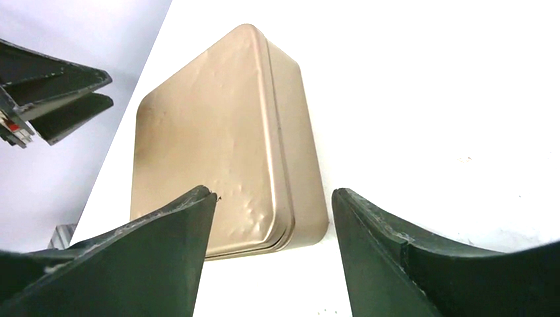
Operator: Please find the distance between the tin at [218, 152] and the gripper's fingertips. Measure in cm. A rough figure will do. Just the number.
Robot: 9
